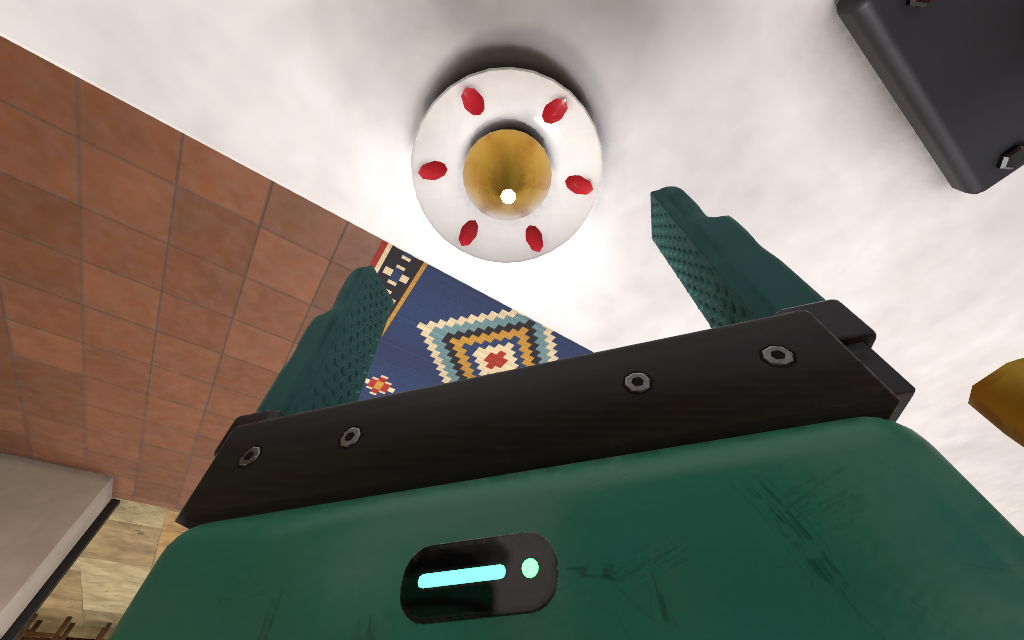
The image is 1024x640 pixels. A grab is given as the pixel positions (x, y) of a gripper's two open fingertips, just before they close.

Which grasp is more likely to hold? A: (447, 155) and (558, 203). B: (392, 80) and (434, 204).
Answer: A

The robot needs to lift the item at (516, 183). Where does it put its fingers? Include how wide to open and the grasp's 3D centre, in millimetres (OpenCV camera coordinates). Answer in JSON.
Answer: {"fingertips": [[452, 161], [560, 187]], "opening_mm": 65, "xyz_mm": [-3, -86, 220]}

